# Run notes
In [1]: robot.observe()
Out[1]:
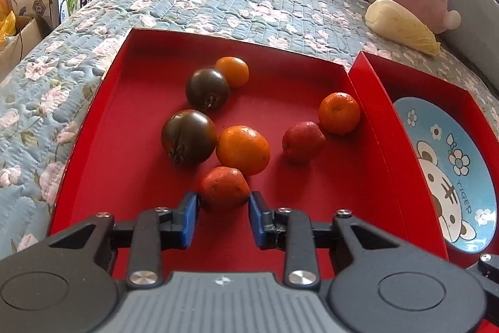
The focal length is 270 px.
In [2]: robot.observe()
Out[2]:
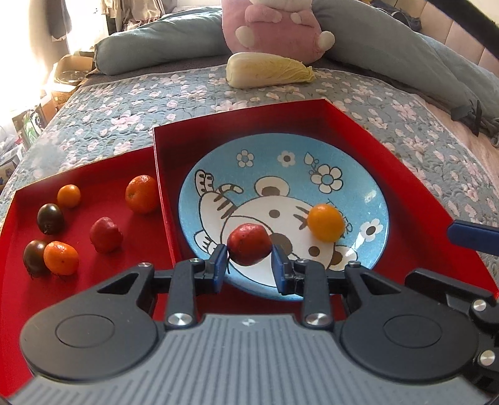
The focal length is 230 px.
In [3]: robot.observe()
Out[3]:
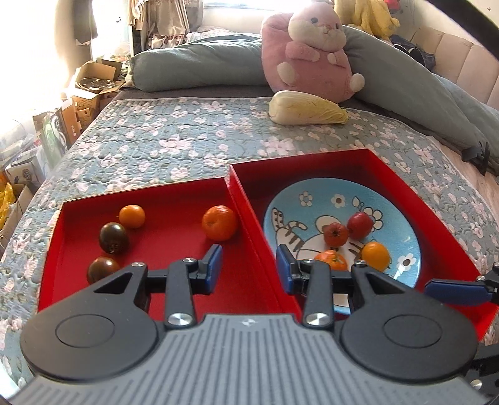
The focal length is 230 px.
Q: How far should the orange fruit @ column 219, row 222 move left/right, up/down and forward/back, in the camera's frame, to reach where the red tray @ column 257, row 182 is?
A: Right: 0.043 m, up: 0.047 m, forward: 0.051 m
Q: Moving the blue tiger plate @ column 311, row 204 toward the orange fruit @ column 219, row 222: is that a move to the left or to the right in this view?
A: Left
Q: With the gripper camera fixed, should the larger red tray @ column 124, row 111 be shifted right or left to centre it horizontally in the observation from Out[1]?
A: Right
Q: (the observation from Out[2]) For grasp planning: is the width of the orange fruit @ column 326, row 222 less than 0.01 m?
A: No
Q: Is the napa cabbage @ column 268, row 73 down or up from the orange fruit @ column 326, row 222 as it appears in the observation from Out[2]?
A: Up
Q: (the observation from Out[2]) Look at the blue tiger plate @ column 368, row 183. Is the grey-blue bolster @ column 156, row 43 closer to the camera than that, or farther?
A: Farther
